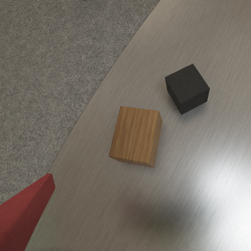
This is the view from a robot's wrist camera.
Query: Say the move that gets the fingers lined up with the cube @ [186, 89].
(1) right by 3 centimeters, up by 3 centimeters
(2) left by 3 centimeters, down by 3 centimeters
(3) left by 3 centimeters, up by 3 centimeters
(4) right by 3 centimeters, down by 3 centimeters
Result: (1) right by 3 centimeters, up by 3 centimeters
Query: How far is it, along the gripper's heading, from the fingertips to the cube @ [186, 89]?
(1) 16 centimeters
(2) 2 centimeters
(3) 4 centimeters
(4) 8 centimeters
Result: (4) 8 centimeters
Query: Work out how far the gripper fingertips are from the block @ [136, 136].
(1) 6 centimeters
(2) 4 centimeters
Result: (1) 6 centimeters
